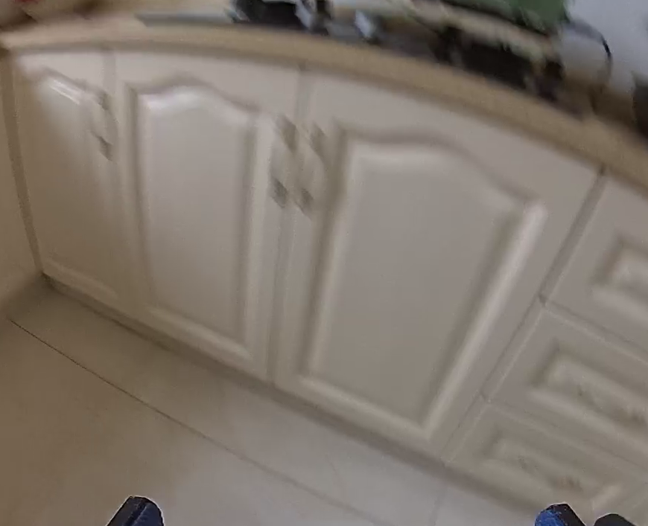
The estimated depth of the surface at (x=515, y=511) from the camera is 35.2 in.
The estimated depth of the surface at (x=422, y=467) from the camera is 38.1 in.
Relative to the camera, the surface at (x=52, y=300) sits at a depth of 48.5 in.
